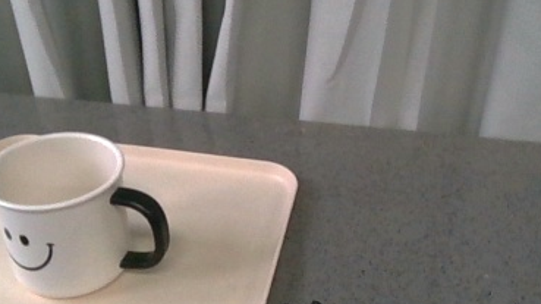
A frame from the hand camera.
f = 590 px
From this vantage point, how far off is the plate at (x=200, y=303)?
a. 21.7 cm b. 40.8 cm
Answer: b. 40.8 cm
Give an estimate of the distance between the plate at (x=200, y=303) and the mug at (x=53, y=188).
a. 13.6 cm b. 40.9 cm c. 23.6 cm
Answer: a. 13.6 cm
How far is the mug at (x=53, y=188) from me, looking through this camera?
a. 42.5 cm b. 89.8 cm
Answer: a. 42.5 cm
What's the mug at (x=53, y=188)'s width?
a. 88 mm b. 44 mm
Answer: a. 88 mm
